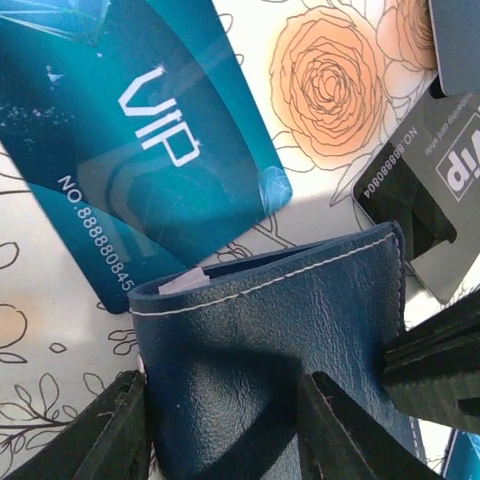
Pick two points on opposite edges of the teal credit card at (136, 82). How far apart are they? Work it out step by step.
True size ≈ 5.3 cm
Edge pixels: (14, 159), (221, 29)
Apparent size = √((221 − 14)² + (159 − 29)²) = 244 px
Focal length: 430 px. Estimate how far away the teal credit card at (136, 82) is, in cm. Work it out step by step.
Depth = focal length × true size / apparent size = 430 × 5.3 / 244 = 9.3 cm
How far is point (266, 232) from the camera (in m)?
0.109
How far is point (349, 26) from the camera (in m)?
0.113
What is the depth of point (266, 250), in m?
0.109
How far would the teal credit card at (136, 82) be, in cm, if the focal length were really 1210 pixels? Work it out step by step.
Depth = focal length × true size / apparent size = 1210 × 5.3 / 244 = 26.3 cm
